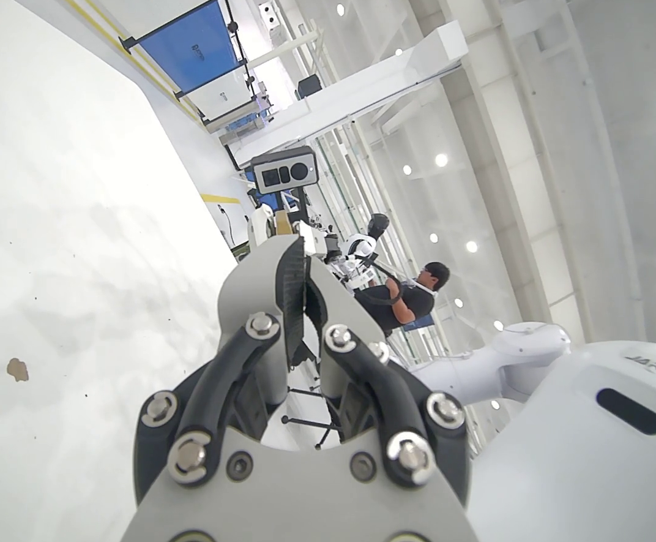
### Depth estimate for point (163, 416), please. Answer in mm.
70 mm

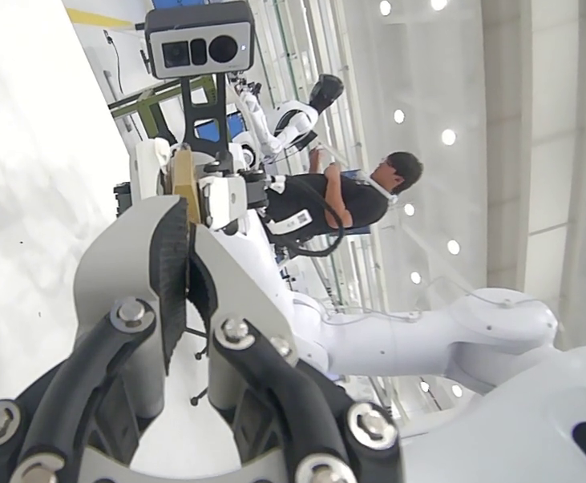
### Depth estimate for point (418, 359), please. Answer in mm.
571 mm

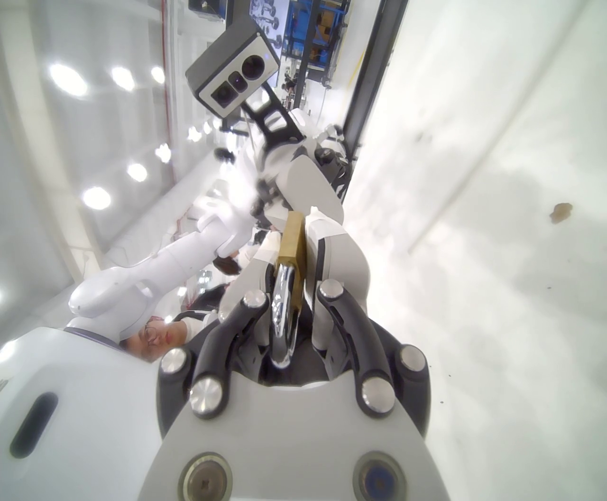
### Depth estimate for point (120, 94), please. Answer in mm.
3180 mm

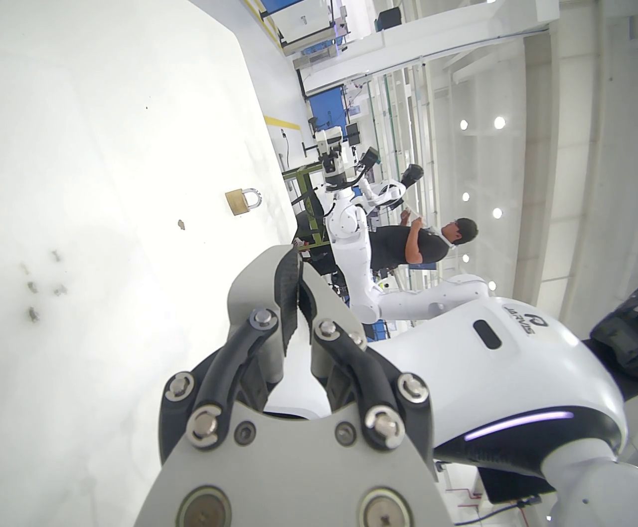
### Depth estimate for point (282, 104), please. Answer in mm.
3690 mm

